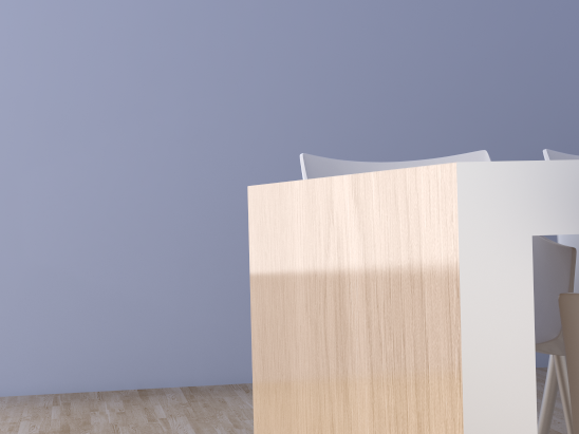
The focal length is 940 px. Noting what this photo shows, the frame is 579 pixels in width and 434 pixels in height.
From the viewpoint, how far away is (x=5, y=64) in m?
3.34

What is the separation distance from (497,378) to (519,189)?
0.55 feet

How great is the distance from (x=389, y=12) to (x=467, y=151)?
0.63 meters

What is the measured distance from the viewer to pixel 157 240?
3.47 metres

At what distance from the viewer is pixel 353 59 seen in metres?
3.63

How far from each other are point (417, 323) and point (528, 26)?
3.09 metres

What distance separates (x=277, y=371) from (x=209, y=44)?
214 cm

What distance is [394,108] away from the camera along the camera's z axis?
3.67 metres

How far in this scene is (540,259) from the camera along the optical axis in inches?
76.8

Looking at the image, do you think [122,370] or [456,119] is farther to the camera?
[456,119]

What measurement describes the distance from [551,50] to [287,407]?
2701mm

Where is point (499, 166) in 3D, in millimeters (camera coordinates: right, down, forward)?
(185, -45, 847)

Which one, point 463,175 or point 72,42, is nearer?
point 463,175

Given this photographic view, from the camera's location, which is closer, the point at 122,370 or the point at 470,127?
the point at 122,370

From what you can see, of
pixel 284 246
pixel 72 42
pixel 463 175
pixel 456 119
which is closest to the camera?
pixel 463 175

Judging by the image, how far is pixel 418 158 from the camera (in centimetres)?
370

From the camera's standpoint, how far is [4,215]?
3343 millimetres

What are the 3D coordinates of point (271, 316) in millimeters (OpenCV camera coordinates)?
(-33, 172, 1634)

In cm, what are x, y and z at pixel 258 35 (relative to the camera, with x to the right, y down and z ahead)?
(-12, -69, 355)

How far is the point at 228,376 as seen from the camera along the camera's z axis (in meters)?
3.54

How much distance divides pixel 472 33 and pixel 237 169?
109 cm

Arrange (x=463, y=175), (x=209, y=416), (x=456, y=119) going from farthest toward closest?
(x=456, y=119)
(x=209, y=416)
(x=463, y=175)

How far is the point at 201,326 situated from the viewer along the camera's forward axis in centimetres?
351
